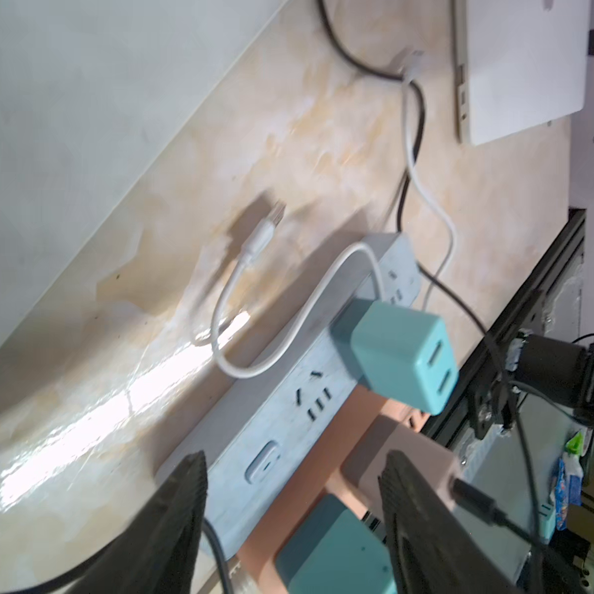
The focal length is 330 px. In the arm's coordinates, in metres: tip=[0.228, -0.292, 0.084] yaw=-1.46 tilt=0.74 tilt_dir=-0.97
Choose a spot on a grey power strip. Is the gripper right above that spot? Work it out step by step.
Grey power strip: at (262, 427)
Going straight down, the gripper lands at: (191, 391)
Gap right in the image ≈ 0.020 m
Gap up in the image ≈ -0.012 m
Image right, in the arm's axes = (cos(yaw), sin(yaw)) = (cos(-1.46), sin(-1.46)) = (0.111, -0.994)
Image up, in the arm's axes = (-sin(yaw), cos(yaw)) = (0.994, 0.111)
Move = gap right × image right + gap up × image up = 0.020 × (0.111, -0.994) + (-0.012) × (0.994, 0.111) = (-0.010, -0.021) m
Goal = tip + move = (0.228, -0.292) + (-0.010, -0.021) = (0.218, -0.313) m
Length of the move = √((-0.010)² + (-0.021)²) = 0.023 m
Lined up (within 0.02 m)? 0.023 ≥ 0.02, so no
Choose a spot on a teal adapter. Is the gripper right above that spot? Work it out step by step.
Teal adapter: at (393, 345)
Going straight down, the gripper lands at: (191, 391)
Gap right in the image ≈ 0.064 m
Gap up in the image ≈ 0.021 m
Image right, in the arm's axes = (cos(yaw), sin(yaw)) = (cos(-1.46), sin(-1.46)) = (0.111, -0.994)
Image up, in the arm's axes = (-sin(yaw), cos(yaw)) = (0.994, 0.111)
Move = gap right × image right + gap up × image up = 0.064 × (0.111, -0.994) + 0.021 × (0.994, 0.111) = (0.028, -0.061) m
Goal = tip + move = (0.228, -0.292) + (0.028, -0.061) = (0.256, -0.353) m
Length of the move = √(0.028² + (-0.061)²) = 0.067 m
Lined up (within 0.02 m)? 0.067 ≥ 0.02, so no
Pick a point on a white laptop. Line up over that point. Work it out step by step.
White laptop: at (519, 40)
Going straight down, the gripper lands at: (191, 391)
Gap right in the image ≈ 0.297 m
Gap up in the image ≈ 0.219 m
Image right, in the arm's axes = (cos(yaw), sin(yaw)) = (cos(-1.46), sin(-1.46)) = (0.111, -0.994)
Image up, in the arm's axes = (-sin(yaw), cos(yaw)) = (0.994, 0.111)
Move = gap right × image right + gap up × image up = 0.297 × (0.111, -0.994) + 0.219 × (0.994, 0.111) = (0.251, -0.271) m
Goal = tip + move = (0.228, -0.292) + (0.251, -0.271) = (0.479, -0.563) m
Length of the move = √(0.251² + (-0.271)²) = 0.369 m
Already lined up (within 0.02 m)? 0.369 ≥ 0.02, so no
